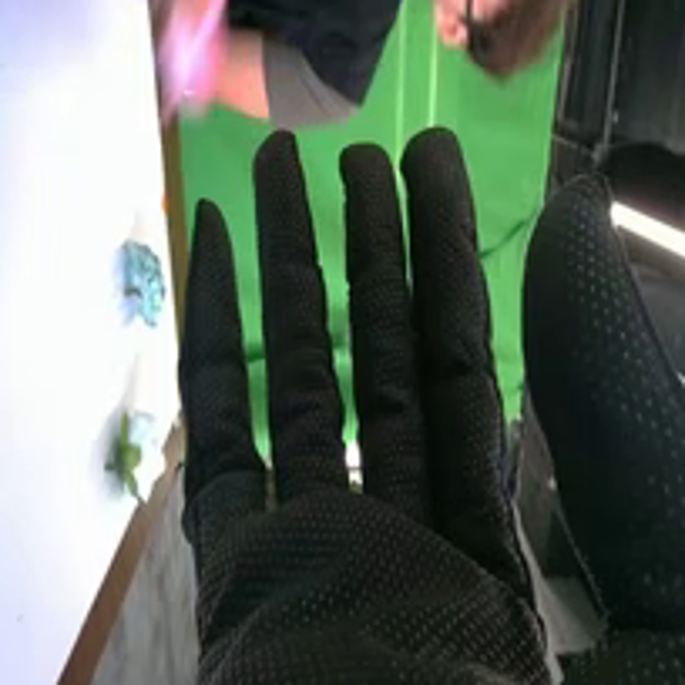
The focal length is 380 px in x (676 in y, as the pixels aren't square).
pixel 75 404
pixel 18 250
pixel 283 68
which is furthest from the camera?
pixel 283 68

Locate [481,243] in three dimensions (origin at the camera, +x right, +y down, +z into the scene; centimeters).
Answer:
(54.3, -21.7, 145.6)

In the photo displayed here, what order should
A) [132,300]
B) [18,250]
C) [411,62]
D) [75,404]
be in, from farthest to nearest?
[411,62], [132,300], [75,404], [18,250]

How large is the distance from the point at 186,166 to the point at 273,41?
714mm

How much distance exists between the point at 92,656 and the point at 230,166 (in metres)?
1.21

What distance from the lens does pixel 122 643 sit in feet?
5.22

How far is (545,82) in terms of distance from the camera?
1.36 meters

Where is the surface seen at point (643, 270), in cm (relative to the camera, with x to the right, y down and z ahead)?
(168.8, -22.8, 206.0)

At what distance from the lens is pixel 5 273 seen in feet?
0.72

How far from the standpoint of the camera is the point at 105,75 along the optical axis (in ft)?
1.02

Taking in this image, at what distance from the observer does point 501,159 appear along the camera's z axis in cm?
140.4

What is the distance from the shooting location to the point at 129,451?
12.50 inches

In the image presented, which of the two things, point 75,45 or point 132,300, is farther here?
point 132,300

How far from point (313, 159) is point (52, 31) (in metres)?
1.18

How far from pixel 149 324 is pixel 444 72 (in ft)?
4.11

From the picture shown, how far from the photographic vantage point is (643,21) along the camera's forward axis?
213.0cm

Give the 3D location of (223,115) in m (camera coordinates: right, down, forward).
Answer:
(-0.424, -0.455, 1.351)

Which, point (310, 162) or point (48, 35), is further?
point (310, 162)

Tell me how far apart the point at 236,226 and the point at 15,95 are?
1.23m

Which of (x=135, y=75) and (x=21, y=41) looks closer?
(x=21, y=41)

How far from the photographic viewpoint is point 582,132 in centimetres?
256.4

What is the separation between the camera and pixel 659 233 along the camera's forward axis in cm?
179.0

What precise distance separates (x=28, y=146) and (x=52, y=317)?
0.06m
